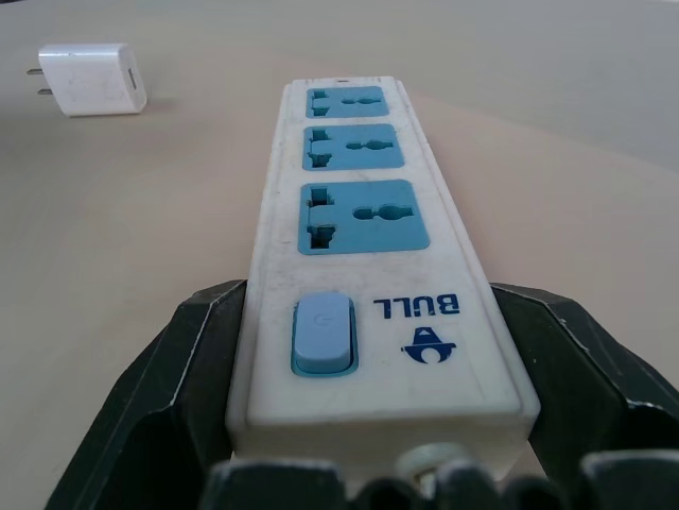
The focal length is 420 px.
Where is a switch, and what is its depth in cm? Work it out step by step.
Location: (321, 342)
Opposite edges: (294, 333), (350, 333)
Size in pixels = 350 - 294 = 56 px
Physical size ≈ 1.0 cm
Depth = focal length * physical size / size in pixels = 420 * 1.0 / 56 = 7.5 cm
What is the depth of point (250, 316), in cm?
8.4
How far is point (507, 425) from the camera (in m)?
0.071
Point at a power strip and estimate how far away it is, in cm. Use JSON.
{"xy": [378, 356], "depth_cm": 7.8}
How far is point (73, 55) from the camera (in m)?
0.201
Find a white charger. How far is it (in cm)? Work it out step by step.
Location: (92, 79)
Opposite edges: (86, 45), (88, 115)
Size in pixels = sqrt((88 - 86)^2 + (115 - 45)^2) = 70 px
Physical size ≈ 3.4 cm
Depth = focal length * physical size / size in pixels = 420 * 3.4 / 70 = 20.4 cm
